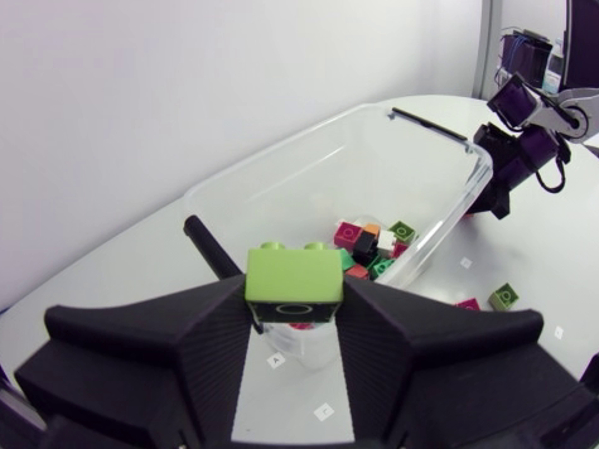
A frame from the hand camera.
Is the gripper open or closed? It is closed around a brick.
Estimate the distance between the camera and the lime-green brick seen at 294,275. Depth: 9.8 centimeters.
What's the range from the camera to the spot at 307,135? 31.0 centimeters or so.
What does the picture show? A black two-fingered gripper holds a lime-green toy brick in front of a clear plastic bin with colourful blocks in it, on a white table.
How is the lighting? The scene is brightly and fairly evenly lit.
